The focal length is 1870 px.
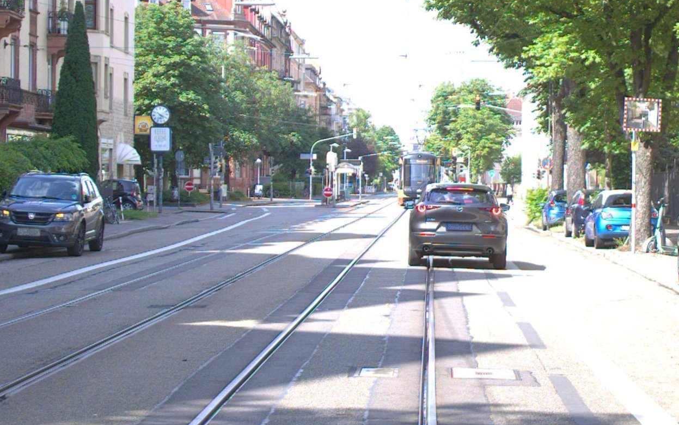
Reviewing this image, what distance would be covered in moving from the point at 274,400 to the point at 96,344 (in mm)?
4602

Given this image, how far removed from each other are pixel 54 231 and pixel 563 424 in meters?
26.7

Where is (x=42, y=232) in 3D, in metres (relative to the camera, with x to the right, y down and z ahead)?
(-5.97, 0.39, 37.66)

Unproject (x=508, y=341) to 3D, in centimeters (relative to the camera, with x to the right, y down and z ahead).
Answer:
(167, 127, 1841)

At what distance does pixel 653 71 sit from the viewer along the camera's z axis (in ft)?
140

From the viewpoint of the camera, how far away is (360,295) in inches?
985

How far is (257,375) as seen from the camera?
586 inches

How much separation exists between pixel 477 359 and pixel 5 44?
59290 millimetres

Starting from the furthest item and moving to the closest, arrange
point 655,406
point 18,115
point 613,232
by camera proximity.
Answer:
1. point 18,115
2. point 613,232
3. point 655,406

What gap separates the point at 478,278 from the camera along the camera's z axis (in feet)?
96.8

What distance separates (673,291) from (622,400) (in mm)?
15288

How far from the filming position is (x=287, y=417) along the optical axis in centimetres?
1224

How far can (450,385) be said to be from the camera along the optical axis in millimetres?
14131

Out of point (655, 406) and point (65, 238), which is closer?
point (655, 406)

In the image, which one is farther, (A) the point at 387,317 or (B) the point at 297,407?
(A) the point at 387,317

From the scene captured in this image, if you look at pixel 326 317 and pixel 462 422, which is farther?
pixel 326 317

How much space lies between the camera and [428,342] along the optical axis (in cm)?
1792

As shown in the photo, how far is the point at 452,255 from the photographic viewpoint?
3327 cm

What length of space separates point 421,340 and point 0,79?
55438 mm

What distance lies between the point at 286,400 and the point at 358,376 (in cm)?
167

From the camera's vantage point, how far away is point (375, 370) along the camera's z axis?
15281 mm

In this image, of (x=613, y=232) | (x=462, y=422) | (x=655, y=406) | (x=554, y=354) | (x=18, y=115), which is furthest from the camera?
(x=18, y=115)

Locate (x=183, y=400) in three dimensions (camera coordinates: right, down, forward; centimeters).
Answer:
(-109, 130, 1304)
